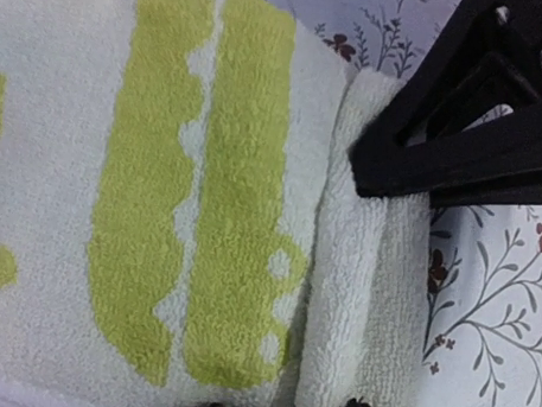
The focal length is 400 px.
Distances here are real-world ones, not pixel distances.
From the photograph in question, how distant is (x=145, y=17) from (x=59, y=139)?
0.142ft

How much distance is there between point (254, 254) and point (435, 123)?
0.07 metres

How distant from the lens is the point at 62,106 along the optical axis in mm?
97

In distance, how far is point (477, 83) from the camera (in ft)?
0.38

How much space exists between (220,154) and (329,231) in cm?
3.4

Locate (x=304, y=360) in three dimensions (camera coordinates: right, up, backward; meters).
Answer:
(0.008, -0.037, -0.091)

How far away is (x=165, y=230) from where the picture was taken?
3.77 inches

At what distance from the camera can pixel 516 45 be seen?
0.09m

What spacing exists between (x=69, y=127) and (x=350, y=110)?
0.08m

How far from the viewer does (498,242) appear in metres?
0.14

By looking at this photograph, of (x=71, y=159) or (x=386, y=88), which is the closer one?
(x=71, y=159)

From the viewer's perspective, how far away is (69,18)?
10.1 cm

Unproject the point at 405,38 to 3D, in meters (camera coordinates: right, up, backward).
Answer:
(0.057, 0.072, -0.159)

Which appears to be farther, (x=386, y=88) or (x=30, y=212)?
(x=386, y=88)

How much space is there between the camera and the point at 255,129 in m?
0.10

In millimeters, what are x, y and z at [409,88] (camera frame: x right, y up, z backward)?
(39, 33, -108)

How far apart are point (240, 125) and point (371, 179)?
1.48 inches

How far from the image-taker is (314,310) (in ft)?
0.31

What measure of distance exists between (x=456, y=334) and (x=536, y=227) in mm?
69

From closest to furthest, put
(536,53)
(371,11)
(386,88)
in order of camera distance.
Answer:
(536,53) < (386,88) < (371,11)

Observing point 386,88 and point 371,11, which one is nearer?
point 386,88

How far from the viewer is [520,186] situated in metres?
0.10

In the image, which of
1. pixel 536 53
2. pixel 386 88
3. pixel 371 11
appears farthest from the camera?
pixel 371 11
